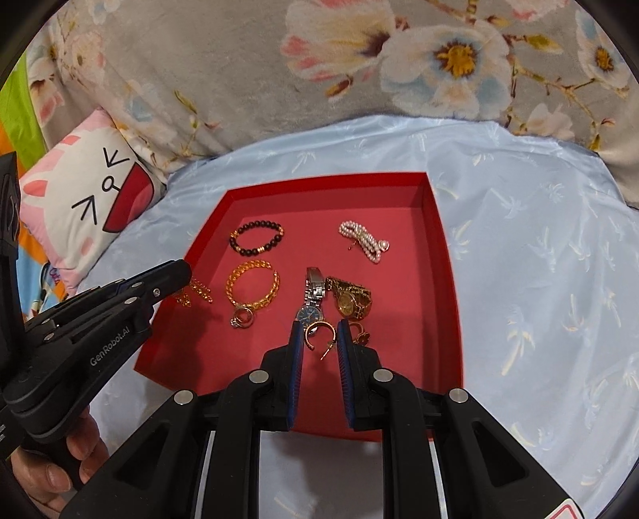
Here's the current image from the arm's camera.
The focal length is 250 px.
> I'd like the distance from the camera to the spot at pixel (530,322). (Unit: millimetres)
Approximately 152 millimetres
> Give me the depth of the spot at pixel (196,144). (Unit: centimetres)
Approximately 44.9 centimetres
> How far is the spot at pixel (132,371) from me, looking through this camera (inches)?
Approximately 8.1 inches
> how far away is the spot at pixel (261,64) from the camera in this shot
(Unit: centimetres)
Approximately 28.9 centimetres
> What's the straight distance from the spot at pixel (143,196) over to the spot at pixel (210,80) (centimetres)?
Approximately 32.9 centimetres
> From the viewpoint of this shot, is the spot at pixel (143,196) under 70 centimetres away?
Yes
